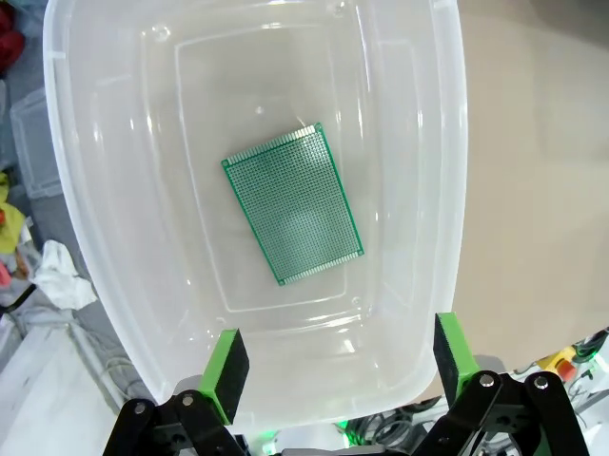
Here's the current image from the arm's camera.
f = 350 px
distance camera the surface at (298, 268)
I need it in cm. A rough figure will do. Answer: The estimated depth of the surface at (298, 268) from the camera is 30 cm.
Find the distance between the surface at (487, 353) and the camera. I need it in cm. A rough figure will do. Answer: The camera is separated from the surface at (487, 353) by 39 cm.
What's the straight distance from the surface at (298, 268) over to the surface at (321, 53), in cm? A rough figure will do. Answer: From the surface at (298, 268) to the surface at (321, 53) it is 18 cm.
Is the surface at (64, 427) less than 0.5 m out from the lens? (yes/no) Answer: no
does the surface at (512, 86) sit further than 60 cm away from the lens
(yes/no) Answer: no
